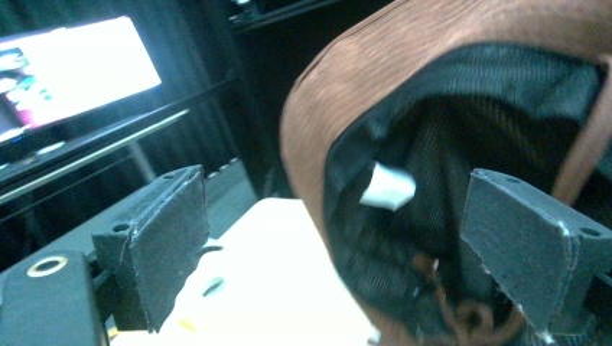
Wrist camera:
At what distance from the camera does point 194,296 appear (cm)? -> 50.0 centimetres
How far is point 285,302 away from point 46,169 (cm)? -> 95.3 centimetres
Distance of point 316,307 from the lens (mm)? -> 413 millimetres
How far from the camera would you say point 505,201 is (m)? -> 0.079 metres
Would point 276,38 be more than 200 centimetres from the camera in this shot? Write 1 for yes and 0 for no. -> 0
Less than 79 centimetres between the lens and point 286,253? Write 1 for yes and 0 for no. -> 1
